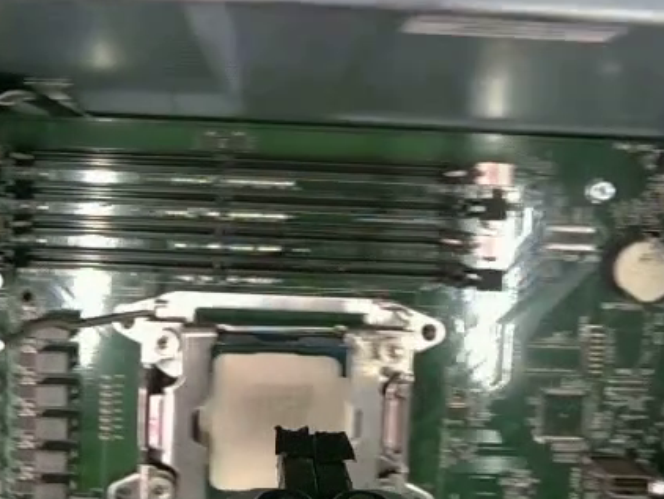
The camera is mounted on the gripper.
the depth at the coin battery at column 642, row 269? About 204 mm
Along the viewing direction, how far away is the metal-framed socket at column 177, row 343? About 192 mm
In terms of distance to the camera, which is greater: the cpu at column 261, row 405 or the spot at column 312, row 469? The cpu at column 261, row 405
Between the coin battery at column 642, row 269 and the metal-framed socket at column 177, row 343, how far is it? About 147 mm
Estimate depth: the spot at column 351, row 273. About 198 mm
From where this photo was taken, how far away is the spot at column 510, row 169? About 184 mm
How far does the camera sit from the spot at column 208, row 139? About 190 mm
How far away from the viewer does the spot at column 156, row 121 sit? About 188 mm
